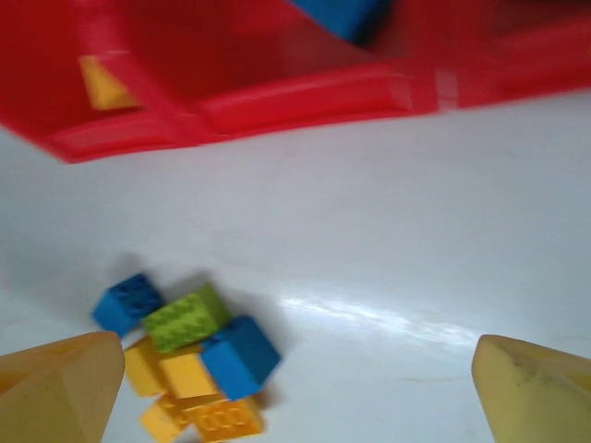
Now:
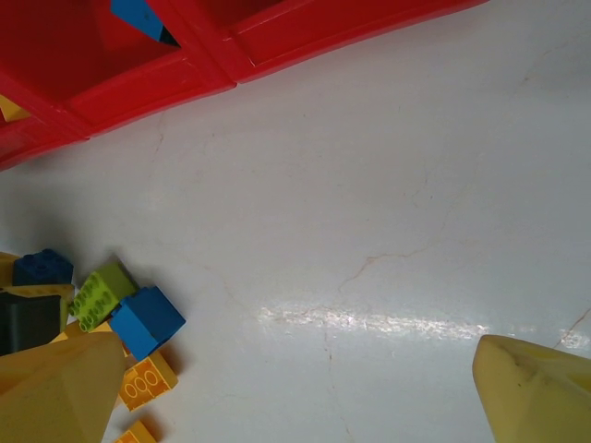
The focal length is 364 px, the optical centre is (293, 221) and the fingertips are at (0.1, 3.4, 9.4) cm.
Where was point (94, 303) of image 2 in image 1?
[181, 326]
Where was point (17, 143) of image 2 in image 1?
[109, 138]
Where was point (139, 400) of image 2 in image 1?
[219, 435]
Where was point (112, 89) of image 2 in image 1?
[267, 97]
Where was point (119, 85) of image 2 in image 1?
[280, 93]
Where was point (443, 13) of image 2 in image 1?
out of view
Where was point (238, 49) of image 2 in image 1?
[494, 71]
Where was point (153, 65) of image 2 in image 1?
[341, 76]
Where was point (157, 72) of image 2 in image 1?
[343, 85]
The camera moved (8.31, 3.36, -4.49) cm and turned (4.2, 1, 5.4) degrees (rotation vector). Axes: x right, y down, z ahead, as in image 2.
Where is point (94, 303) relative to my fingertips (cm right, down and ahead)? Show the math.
Match in image 1: (181, 326)
Lens distortion: small
With the camera's turn undone = (181, 326) rotated by (-4.2, -1, -5.4) degrees = (183, 367)
Shift in x = 183 - 94 = 89 px
Pixels from centre = 183 - 293 = -110 px
Depth = (focal length * move right - pixels from centre * move ahead) / shift = (364 * 8.31 - (-110) * (-4.49)) / 89 = (3024.84 - 493.9) / 89 = 2530.94 / 89 = 28.4 cm
Right of the camera ~ -15.7 cm
Down from the camera ~ 6.4 cm
Offset = (right, down, depth) - fingertips = (-15.7, 6.4, 28.4) - (0.1, 3.4, 9.4) = (-15.8, 3.0, 19.0) cm
If I closed now, would that point be between the fingertips? no
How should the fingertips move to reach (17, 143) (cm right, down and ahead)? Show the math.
Match in image 1: (109, 138)
Lens distortion: small
With the camera's turn undone = (109, 138) rotated by (-4.2, -1, -5.4) degrees = (98, 183)
Shift in x = 98 - 17 = 81 px
Pixels from centre = 98 - 293 = -195 px
Depth = (focal length * move right - pixels from centre * move ahead) / shift = (364 * 8.31 - (-195) * (-4.49)) / 81 = (3024.84 - 875.55) / 81 = 2149.29 / 81 = 26.5 cm
Right of the camera ~ -20.4 cm
Down from the camera ~ -5.7 cm
Offset = (right, down, depth) - fingertips = (-20.4, -5.7, 26.5) - (0.1, 3.4, 9.4) = (-20.5, -9.1, 17.1) cm
If I closed now, would that point be between the fingertips? no
